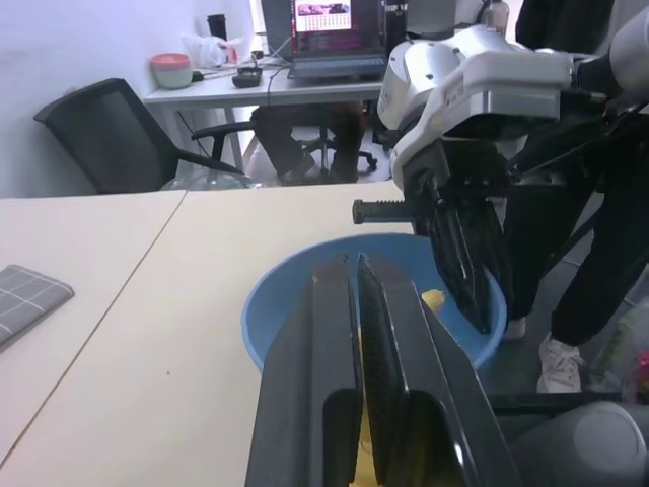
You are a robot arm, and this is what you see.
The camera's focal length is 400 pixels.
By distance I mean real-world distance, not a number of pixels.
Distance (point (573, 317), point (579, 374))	6.6 in.
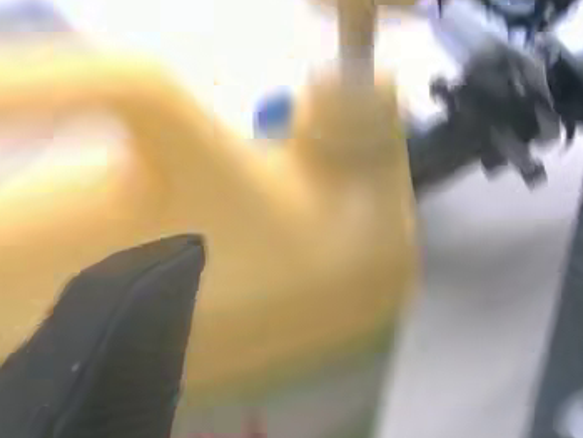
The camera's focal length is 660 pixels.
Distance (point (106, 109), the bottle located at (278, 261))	1.8 in.
